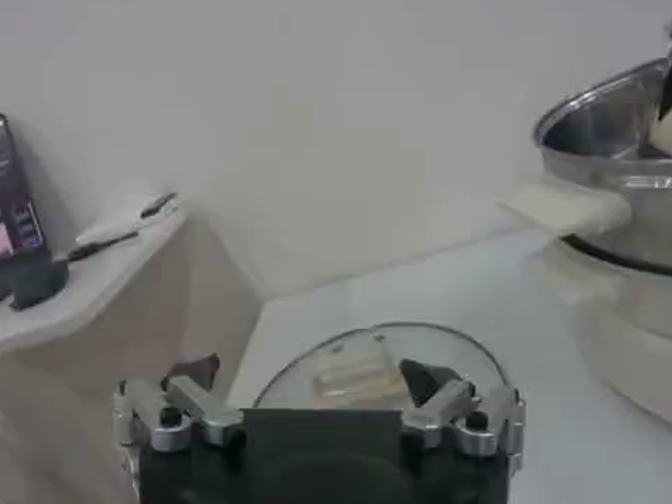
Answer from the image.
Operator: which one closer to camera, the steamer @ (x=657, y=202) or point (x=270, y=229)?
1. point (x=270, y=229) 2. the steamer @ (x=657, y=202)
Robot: 2
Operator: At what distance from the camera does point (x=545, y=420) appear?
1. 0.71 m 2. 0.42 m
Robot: 2
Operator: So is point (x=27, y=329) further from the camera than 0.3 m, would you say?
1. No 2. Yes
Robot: 2
